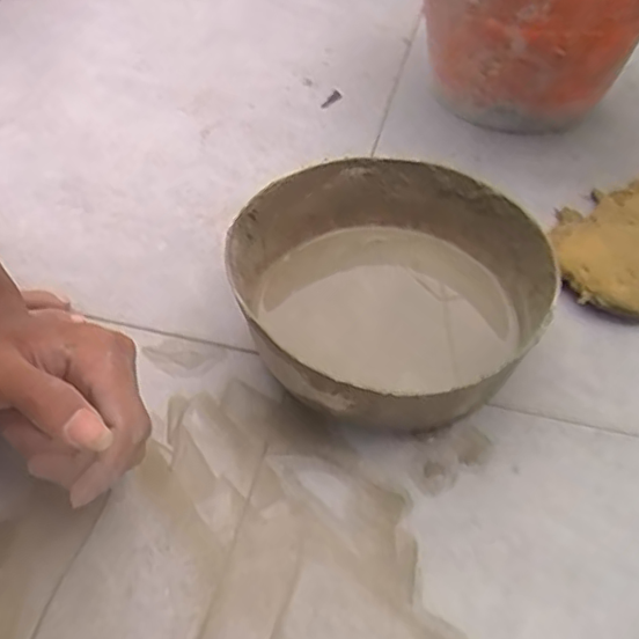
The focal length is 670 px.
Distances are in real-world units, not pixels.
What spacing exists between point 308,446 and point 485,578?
4.37 inches

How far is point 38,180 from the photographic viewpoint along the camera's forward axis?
1.764ft

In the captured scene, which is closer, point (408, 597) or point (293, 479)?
point (408, 597)

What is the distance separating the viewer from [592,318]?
447 millimetres

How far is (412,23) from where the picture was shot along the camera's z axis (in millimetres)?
703

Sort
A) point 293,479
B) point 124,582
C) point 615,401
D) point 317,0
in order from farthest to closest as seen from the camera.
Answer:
1. point 317,0
2. point 615,401
3. point 293,479
4. point 124,582

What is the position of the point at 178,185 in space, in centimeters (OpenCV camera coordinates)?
(-11.6, -11.0, 53.6)

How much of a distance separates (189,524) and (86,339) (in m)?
0.11

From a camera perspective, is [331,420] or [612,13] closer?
[331,420]

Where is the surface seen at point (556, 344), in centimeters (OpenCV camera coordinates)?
(14.7, 1.5, 42.9)

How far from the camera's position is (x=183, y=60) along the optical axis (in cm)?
67.9

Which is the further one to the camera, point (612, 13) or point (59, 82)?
point (59, 82)

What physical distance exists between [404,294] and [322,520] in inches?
6.58

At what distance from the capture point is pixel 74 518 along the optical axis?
0.34m

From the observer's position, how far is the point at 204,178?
543mm

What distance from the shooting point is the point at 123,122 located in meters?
0.60

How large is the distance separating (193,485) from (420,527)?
0.396ft

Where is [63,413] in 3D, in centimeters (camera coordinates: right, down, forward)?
(-11.1, 4.1, 28.4)

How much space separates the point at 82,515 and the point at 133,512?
0.03 m

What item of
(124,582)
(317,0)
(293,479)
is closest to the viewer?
(124,582)

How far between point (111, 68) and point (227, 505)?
0.51 metres

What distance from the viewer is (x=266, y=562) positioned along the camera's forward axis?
335 millimetres

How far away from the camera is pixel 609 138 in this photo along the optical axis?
0.61 m
